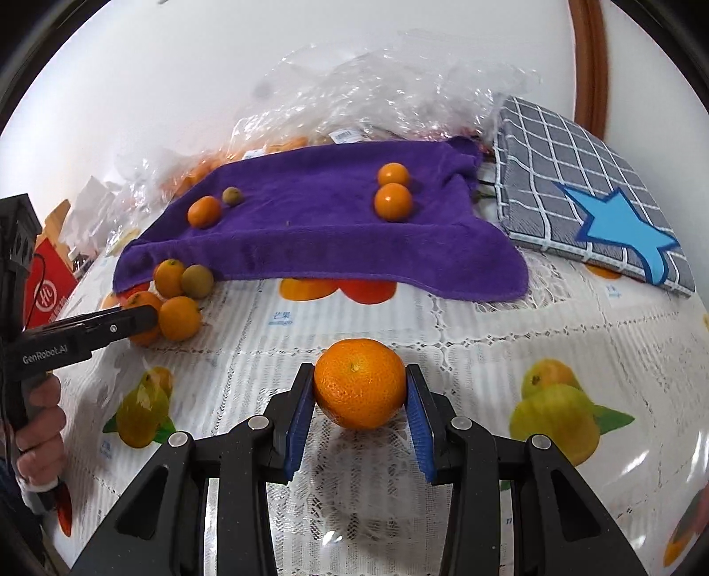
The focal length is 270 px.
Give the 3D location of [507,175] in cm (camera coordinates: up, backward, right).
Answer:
(12.6, -22.3, 14.8)

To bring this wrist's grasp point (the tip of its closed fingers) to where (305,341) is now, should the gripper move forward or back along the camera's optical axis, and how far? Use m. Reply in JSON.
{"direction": "forward", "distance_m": 0.026}

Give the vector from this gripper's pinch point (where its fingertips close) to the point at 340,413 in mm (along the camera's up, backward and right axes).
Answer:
(-6, 32, -8)

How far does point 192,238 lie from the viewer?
190mm

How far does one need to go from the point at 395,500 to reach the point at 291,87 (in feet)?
1.729

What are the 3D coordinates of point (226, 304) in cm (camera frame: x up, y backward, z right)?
(-0.2, -18.7, -9.9)

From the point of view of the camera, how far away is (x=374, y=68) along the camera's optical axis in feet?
0.978

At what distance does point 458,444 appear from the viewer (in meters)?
0.068

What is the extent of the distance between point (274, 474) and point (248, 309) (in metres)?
0.136

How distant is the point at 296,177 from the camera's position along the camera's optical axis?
1.051 feet

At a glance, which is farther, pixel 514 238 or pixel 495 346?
pixel 514 238

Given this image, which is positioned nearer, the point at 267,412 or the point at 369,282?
the point at 267,412

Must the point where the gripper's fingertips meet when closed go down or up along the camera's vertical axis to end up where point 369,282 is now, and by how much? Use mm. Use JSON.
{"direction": "up", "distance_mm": 49}

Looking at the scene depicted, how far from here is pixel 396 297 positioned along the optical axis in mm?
170

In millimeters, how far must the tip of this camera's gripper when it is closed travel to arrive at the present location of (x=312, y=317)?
56

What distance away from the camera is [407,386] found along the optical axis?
0.106m

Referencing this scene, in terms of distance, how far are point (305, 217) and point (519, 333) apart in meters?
0.201

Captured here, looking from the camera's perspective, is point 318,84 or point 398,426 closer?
point 398,426

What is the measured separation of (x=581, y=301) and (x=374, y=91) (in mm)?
389

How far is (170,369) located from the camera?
0.150 metres

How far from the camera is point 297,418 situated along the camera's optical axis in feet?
0.262

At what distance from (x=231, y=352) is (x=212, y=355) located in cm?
1.5

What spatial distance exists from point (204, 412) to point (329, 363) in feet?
0.292

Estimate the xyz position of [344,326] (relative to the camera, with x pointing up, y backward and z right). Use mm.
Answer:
(-15, -160, -8)

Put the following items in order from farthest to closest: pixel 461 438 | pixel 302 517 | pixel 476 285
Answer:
1. pixel 476 285
2. pixel 302 517
3. pixel 461 438

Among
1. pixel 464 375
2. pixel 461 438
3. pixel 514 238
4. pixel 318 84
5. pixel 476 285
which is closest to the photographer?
pixel 461 438

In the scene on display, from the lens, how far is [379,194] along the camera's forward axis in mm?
208
